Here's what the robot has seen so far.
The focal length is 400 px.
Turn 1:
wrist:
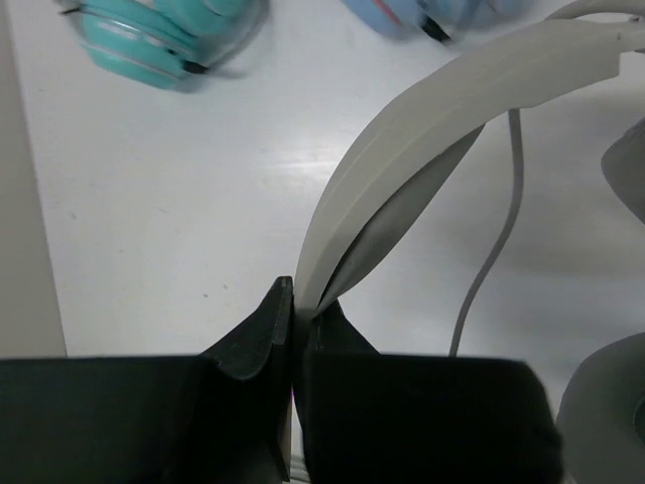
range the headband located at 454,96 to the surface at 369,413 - 2.8 inches.
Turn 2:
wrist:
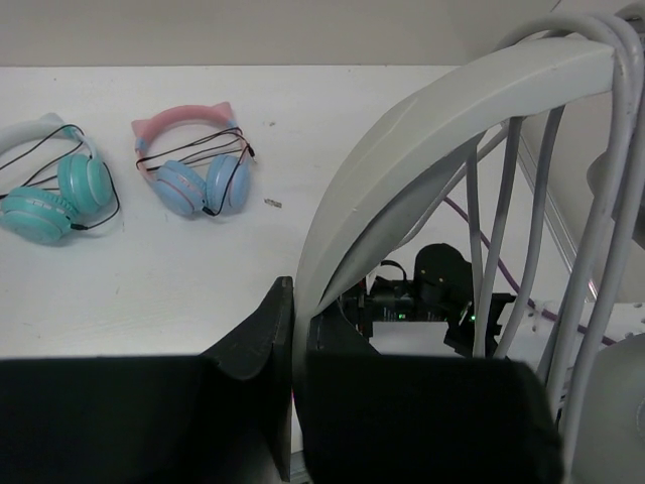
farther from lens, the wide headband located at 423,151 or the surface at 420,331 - The surface at 420,331.
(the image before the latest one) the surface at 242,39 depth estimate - 12.9 inches.
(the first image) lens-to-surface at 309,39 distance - 12.2 inches.
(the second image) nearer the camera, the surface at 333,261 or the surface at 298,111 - The surface at 333,261.
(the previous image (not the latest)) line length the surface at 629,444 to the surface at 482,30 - 10.0 inches.
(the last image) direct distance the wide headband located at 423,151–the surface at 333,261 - 1.3 inches.
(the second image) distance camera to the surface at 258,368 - 2.7 inches.
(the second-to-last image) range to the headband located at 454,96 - 3.3 inches.
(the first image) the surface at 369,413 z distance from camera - 1.3 inches.
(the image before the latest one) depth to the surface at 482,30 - 10.6 inches.
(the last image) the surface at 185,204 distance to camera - 23.3 inches.
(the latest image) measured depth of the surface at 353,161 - 4.0 inches.
